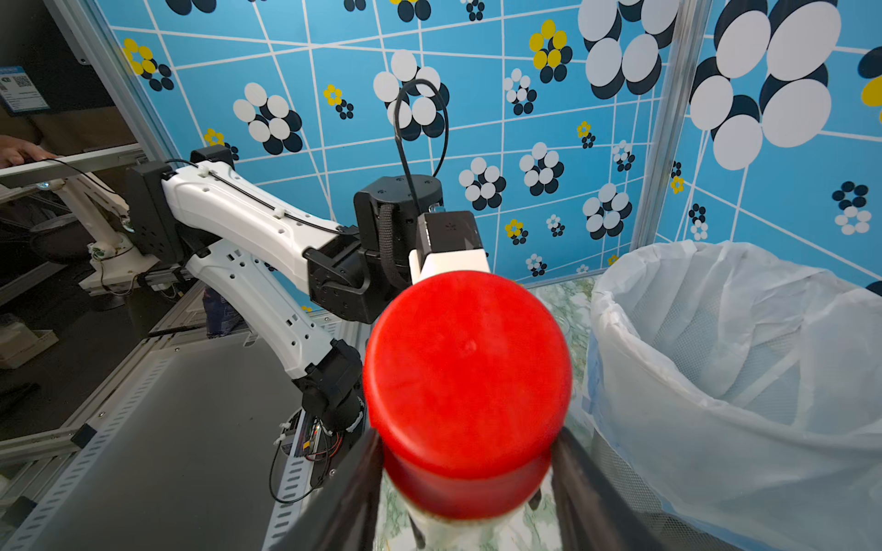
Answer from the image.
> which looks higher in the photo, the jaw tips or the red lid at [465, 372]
The red lid at [465, 372].
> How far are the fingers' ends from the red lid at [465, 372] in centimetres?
Approx. 2.8 cm.
